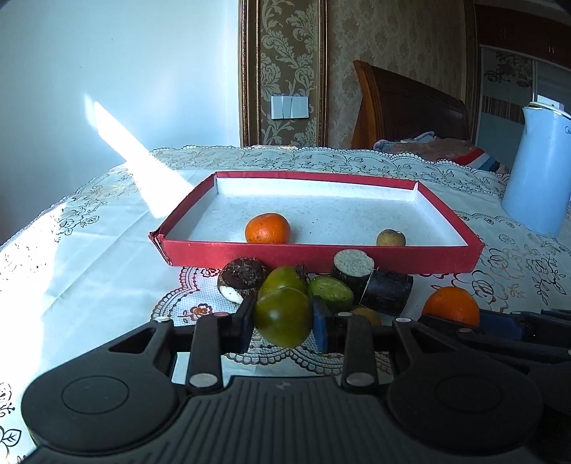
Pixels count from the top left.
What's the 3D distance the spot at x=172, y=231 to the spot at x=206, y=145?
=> Around 71.8 centimeters
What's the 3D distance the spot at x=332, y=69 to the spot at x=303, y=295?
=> Around 120.9 centimeters
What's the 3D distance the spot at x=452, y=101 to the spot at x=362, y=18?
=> Around 133.8 centimeters
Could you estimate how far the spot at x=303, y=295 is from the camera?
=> Around 13.9 centimeters
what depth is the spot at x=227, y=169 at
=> Around 51.6 centimeters
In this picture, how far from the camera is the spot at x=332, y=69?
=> Around 102.3 centimeters
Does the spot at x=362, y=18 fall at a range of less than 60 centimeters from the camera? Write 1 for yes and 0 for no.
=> 0
